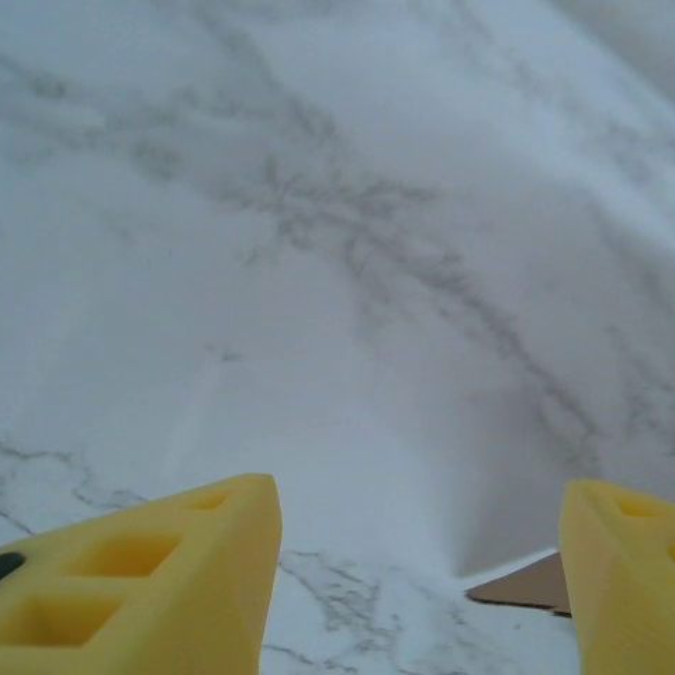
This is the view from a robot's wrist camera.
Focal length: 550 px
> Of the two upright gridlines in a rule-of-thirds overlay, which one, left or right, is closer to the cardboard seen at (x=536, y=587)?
right
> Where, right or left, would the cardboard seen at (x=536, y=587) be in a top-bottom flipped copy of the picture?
right
